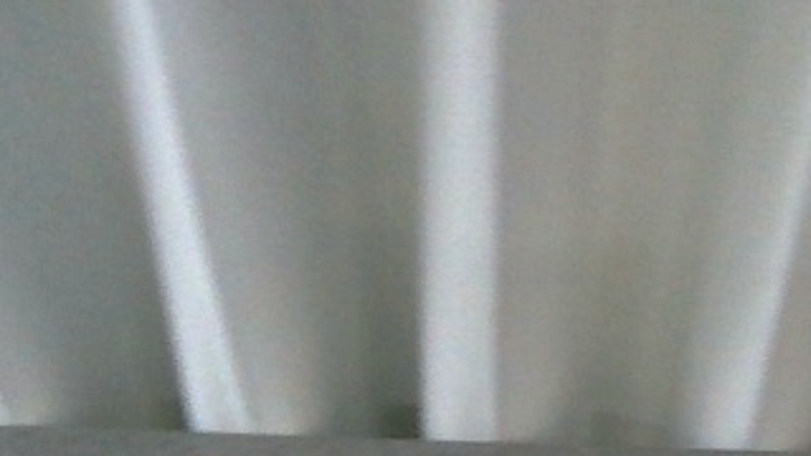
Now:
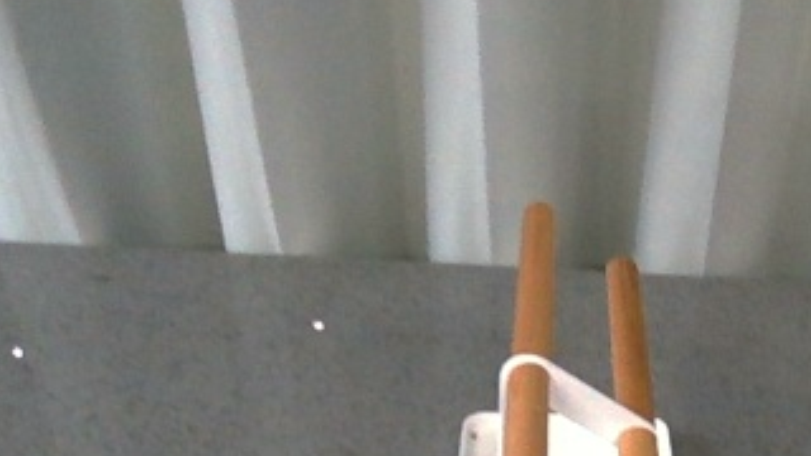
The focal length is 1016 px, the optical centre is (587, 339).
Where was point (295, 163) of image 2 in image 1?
[7, 331]
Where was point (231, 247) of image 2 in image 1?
out of view
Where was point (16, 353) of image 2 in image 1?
out of view
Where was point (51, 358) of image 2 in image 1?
out of view
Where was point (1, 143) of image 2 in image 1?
out of view
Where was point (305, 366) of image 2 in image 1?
out of view
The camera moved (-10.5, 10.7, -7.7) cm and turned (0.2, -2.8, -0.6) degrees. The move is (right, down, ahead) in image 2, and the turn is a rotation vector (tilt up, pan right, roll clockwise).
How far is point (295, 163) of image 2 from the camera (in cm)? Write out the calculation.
Same point in image 1: (7, 331)
Lens distortion: small
Corrected for the turn = (7, 331) rotated by (-0.2, 2.8, 0.6) degrees = (71, 329)
Shift in x = 71 − 295 = -224 px
Pixels from centre = 71 − 587 = -516 px
Depth = (focal length × move right − pixels from centre × move ahead) ÷ shift = (1016 × (-10.5) − (-516) × (-7.7)) ÷ (-224) = (-10668 − 3973.2) ÷ (-224) = -14641.2 ÷ (-224) = 65.4 cm
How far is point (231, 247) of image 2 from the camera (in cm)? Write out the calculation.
Same point in image 1: out of view, so can't triangulate
Estimated depth ≈ 69.2 cm
